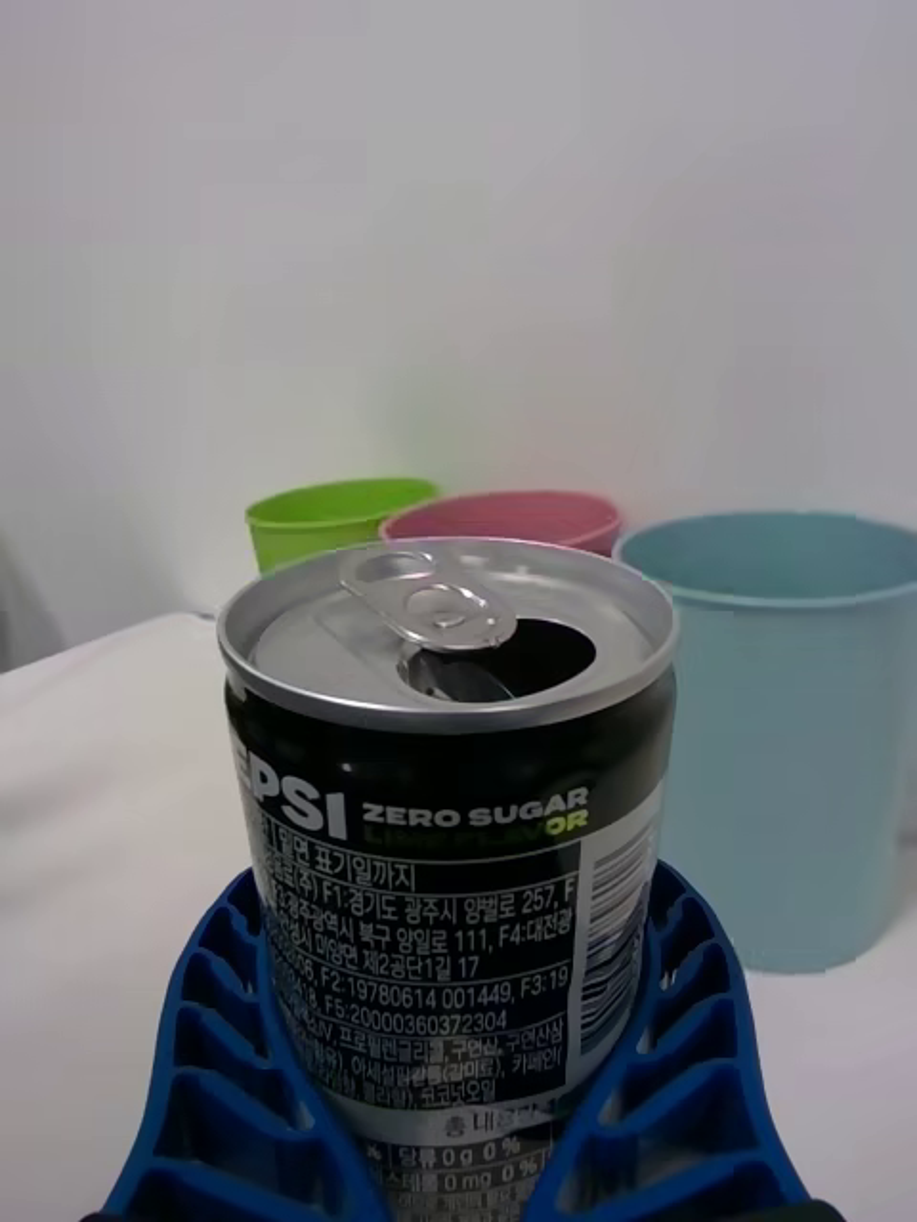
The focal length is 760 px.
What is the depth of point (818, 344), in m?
0.429
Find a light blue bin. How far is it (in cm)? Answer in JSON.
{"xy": [805, 726], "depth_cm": 35.5}
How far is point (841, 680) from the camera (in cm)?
34.3
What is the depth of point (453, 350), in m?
0.597
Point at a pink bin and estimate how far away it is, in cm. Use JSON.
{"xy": [505, 518], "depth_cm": 58.7}
